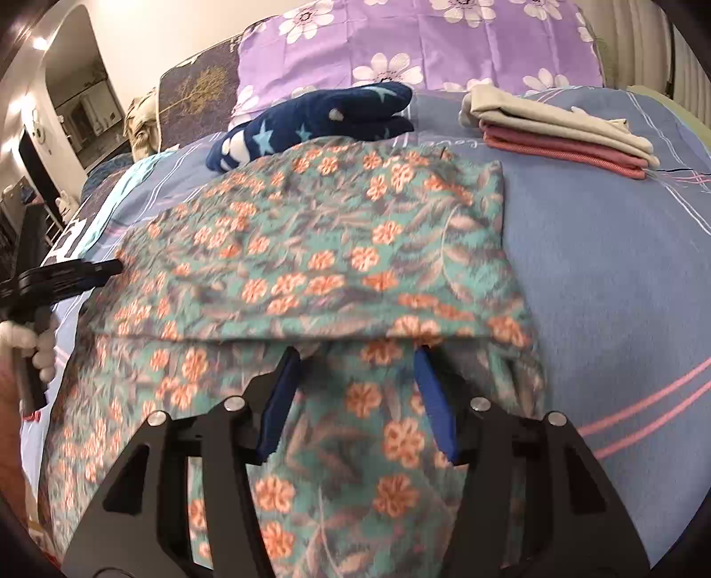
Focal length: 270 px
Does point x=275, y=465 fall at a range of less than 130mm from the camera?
Yes.
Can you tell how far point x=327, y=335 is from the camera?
13cm.
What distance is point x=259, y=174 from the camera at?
27cm.
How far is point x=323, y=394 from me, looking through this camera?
11cm.
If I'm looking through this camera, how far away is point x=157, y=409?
11cm.
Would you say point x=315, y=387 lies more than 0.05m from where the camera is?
Yes.
